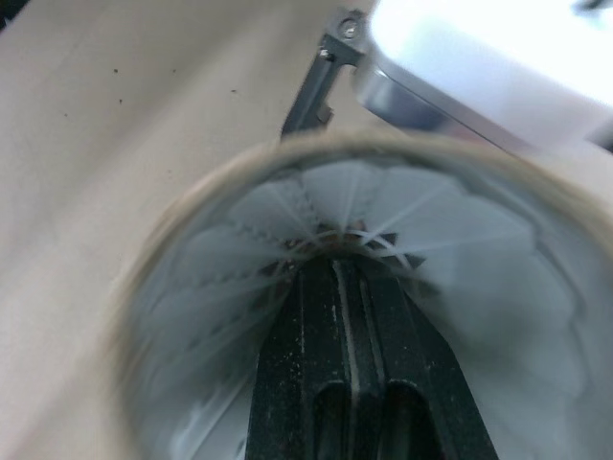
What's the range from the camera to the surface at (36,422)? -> 15 cm
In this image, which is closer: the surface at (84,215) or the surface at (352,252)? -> The surface at (352,252)
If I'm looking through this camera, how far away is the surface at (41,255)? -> 16 cm
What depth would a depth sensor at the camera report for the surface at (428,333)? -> 6 cm
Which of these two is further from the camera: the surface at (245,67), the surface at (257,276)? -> The surface at (245,67)
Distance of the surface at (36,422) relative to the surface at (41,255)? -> 7 cm
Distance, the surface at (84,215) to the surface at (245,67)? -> 10 cm
